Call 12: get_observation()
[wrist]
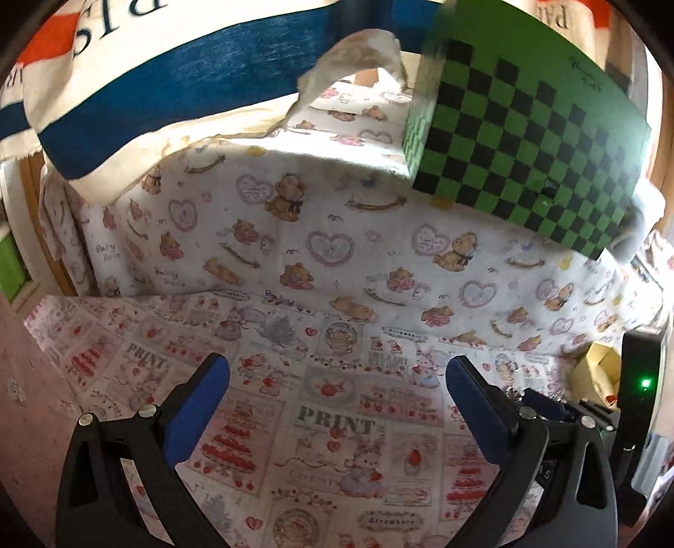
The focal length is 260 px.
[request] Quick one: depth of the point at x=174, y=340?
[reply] approx. 7.8in
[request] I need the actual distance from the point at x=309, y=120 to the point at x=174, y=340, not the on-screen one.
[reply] approx. 10.0in
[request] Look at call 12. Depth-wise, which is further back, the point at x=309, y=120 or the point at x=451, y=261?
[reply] the point at x=309, y=120
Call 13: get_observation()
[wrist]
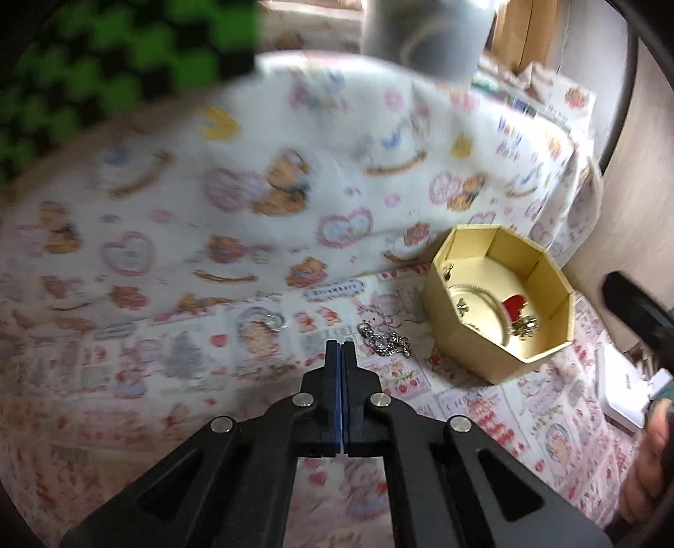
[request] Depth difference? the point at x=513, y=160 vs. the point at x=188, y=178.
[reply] approx. 1.7in
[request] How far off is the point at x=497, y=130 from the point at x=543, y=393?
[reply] approx. 7.6in
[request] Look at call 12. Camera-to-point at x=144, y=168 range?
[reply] approx. 6.1in
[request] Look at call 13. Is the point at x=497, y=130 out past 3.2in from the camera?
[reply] yes
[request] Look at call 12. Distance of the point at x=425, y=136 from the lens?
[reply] approx. 4.6in
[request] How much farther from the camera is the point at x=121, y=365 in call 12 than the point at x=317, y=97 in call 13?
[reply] 3.1in
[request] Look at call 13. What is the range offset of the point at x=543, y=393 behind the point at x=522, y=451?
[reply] approx. 1.0in
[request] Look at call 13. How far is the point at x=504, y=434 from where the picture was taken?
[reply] approx. 4.9in
